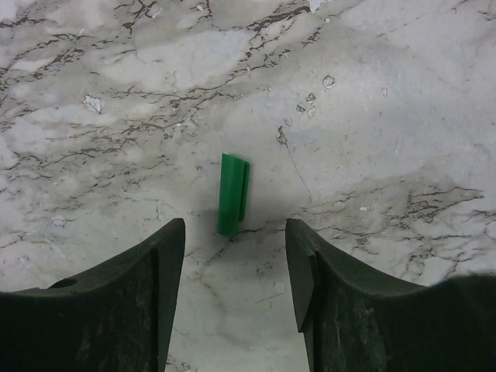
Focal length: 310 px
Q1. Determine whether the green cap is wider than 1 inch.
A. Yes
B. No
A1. B

